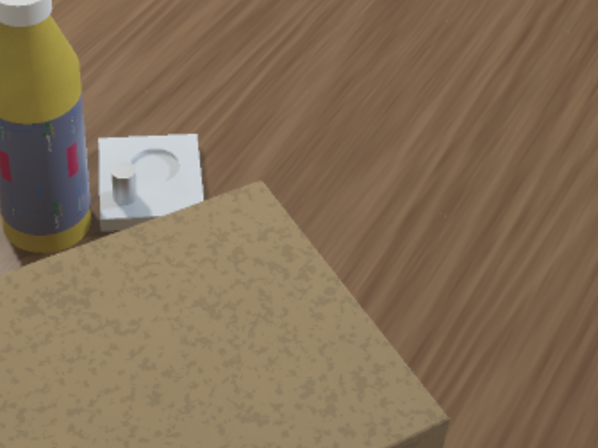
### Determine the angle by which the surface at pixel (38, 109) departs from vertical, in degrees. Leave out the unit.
0

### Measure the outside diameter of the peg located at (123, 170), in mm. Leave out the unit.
14

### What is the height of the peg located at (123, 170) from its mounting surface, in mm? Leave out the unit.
22

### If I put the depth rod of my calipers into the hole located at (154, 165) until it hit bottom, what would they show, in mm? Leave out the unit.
3

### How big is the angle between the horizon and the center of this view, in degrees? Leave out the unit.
46

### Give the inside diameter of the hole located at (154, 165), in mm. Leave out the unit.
31

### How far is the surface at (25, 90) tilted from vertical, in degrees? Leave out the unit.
21

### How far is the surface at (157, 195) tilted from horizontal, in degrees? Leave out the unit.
0

